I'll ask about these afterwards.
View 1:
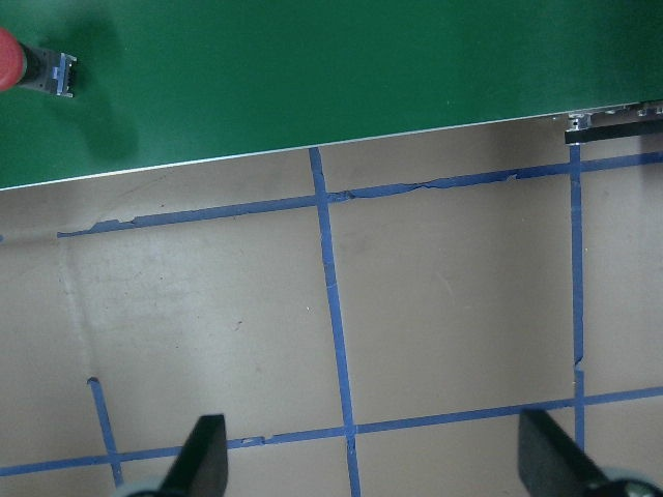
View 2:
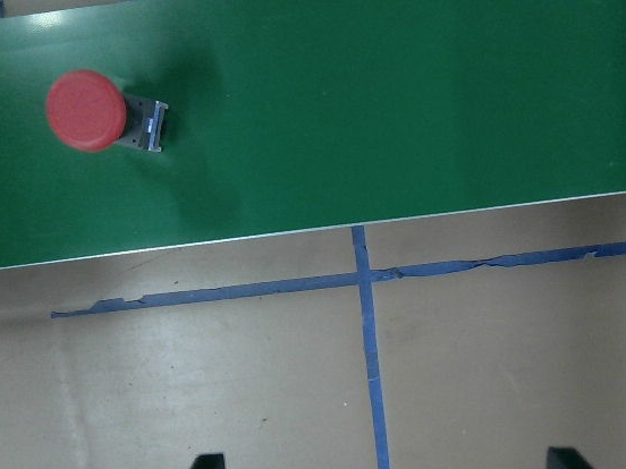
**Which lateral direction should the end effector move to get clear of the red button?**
right

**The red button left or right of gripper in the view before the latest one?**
left

